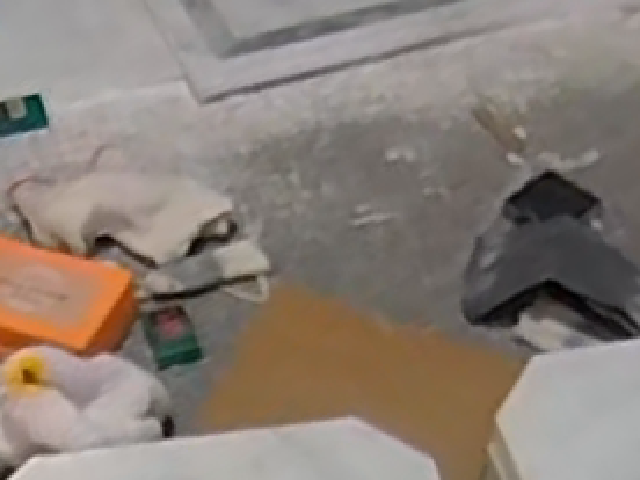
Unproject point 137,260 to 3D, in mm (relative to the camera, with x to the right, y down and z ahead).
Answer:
(-103, 12, 766)

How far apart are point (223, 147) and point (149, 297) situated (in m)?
0.144

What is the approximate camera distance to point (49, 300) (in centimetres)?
70.2

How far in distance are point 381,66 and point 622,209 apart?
19.5 cm

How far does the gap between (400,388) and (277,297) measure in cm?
9.2

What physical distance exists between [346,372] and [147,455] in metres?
0.137

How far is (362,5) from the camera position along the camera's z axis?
948 millimetres

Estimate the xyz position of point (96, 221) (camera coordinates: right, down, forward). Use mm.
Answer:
(-125, -10, 752)

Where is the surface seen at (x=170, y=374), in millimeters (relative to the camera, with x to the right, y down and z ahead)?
(-78, 70, 706)

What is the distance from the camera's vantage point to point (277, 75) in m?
0.893

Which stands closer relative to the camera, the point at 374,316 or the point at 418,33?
the point at 374,316

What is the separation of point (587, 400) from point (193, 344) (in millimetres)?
214

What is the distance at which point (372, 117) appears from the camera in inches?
34.15

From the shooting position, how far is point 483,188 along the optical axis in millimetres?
813

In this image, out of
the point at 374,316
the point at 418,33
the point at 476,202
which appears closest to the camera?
the point at 374,316

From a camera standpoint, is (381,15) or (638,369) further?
(381,15)

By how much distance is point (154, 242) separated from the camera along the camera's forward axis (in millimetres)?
761

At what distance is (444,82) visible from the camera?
0.893m

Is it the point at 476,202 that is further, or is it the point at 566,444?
the point at 476,202

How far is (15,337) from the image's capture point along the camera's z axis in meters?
0.686

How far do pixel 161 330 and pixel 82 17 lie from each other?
12.12 inches

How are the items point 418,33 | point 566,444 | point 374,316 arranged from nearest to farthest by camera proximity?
point 566,444
point 374,316
point 418,33

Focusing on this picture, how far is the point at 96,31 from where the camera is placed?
919 mm
